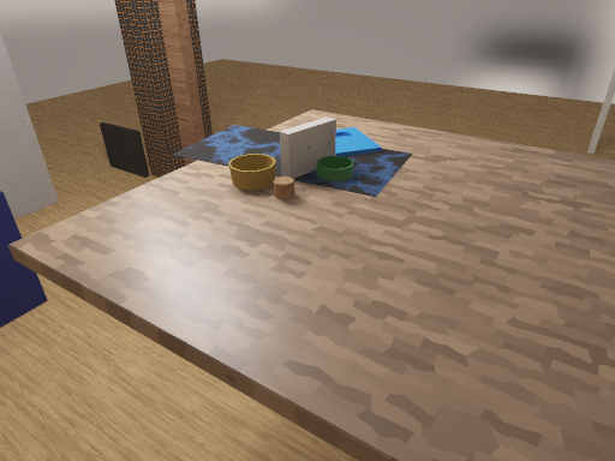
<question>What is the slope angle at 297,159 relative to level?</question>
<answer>approx. 90°</answer>
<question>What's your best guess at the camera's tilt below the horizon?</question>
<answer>approx. 31°</answer>
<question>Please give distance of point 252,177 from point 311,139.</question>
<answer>approx. 5 inches</answer>
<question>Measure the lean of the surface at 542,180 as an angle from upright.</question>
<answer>approx. 90°</answer>
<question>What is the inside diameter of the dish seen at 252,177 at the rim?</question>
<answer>approx. 3 inches</answer>
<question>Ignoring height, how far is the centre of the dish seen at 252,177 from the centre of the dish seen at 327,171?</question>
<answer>approx. 6 inches</answer>
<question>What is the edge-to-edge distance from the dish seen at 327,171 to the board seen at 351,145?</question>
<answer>approx. 2 inches</answer>
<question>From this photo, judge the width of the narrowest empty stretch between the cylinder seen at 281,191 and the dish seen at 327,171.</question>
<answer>approx. 3 inches</answer>
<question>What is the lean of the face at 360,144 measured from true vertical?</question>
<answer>approx. 88°</answer>
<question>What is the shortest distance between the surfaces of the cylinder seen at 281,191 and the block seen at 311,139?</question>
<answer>approx. 2 inches</answer>
